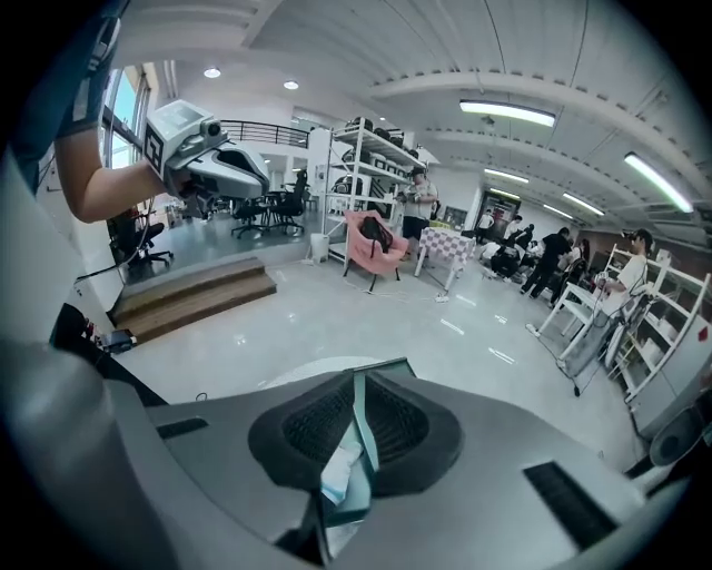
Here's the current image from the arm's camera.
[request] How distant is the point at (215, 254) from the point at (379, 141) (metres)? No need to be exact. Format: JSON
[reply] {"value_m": 4.4}
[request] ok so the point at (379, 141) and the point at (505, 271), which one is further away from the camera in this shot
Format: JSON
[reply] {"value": "point at (505, 271)"}
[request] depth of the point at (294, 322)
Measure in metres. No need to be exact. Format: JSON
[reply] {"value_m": 2.4}
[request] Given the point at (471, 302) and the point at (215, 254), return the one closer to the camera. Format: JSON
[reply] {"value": "point at (215, 254)"}
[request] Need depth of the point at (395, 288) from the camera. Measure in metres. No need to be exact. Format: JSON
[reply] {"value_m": 3.5}
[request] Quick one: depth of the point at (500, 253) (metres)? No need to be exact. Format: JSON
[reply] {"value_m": 5.1}
